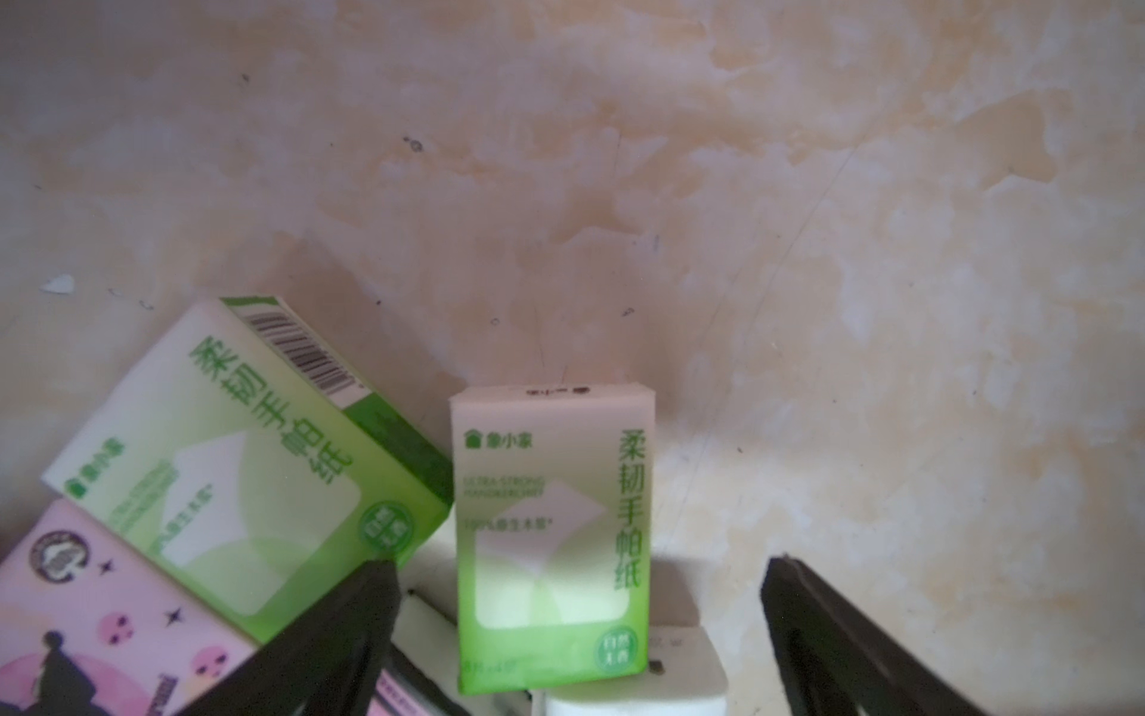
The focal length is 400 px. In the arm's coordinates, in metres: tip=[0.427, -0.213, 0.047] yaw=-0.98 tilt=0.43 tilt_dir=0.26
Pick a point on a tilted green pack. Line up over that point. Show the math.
Tilted green pack: at (248, 465)
Going straight down, the gripper lands at: (574, 567)
Gap right in the picture ≈ -0.073 m
Gap up in the picture ≈ 0.028 m
Picture right, in the arm's axes = (cos(yaw), sin(yaw)) = (cos(-0.98), sin(-0.98)) = (0.557, -0.830)
Picture up, in the arm's axes = (-sin(yaw), cos(yaw)) = (0.830, 0.557)
Move = gap right · picture right + gap up · picture up = -0.073 · (0.557, -0.830) + 0.028 · (0.830, 0.557) = (-0.017, 0.076) m
Goal = tip + move = (0.427, -0.213) + (-0.017, 0.076) = (0.410, -0.137) m
Length of the move = √((-0.017)² + 0.076²) = 0.078 m
Already lined up (within 0.02 m)? 0.078 ≥ 0.02, so no
